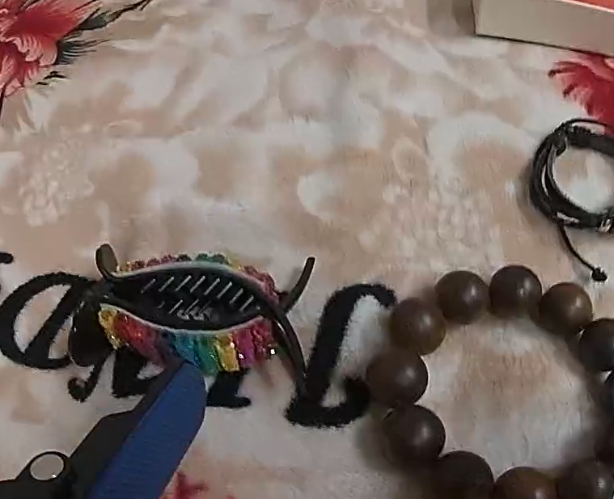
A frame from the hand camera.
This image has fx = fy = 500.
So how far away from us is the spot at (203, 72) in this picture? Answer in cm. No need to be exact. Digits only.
27
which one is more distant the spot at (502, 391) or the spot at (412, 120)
spot at (412, 120)
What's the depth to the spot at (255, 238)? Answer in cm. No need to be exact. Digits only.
20
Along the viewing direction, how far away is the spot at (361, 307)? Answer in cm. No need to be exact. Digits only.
17
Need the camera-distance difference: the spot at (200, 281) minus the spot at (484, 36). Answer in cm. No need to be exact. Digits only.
-11
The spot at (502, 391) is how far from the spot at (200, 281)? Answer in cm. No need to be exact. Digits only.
11
